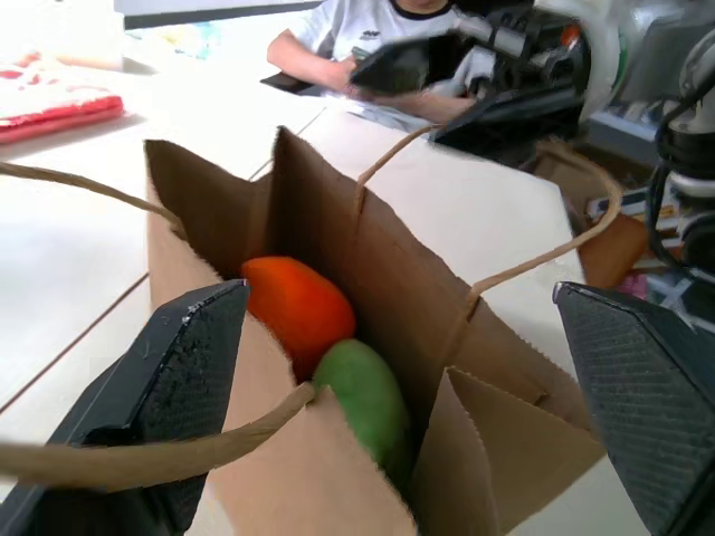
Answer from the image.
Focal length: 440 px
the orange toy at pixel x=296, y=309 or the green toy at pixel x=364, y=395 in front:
green toy
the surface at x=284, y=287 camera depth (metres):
0.216
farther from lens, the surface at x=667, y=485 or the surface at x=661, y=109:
surface at x=661, y=109
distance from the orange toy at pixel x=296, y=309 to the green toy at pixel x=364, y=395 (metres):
0.057
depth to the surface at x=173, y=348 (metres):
0.066
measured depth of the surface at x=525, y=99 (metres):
0.200
